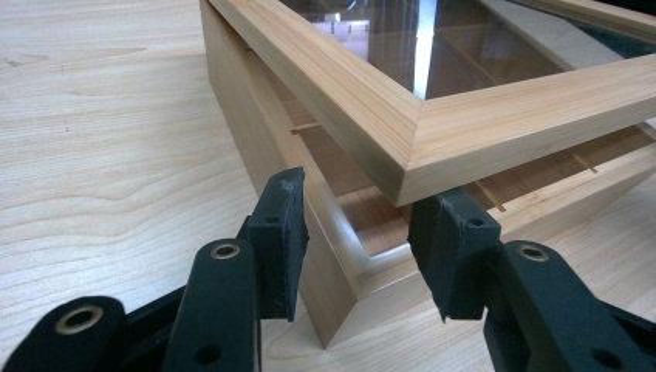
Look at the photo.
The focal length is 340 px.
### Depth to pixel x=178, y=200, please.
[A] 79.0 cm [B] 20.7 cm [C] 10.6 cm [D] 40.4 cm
B

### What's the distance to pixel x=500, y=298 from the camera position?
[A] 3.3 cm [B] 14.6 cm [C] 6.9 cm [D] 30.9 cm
C

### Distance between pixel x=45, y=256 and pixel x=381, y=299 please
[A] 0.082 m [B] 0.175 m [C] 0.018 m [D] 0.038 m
B

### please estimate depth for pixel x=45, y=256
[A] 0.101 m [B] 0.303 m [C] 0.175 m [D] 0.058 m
C

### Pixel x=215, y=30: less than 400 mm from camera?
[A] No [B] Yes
B

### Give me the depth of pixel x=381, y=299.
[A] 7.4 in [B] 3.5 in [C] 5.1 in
C

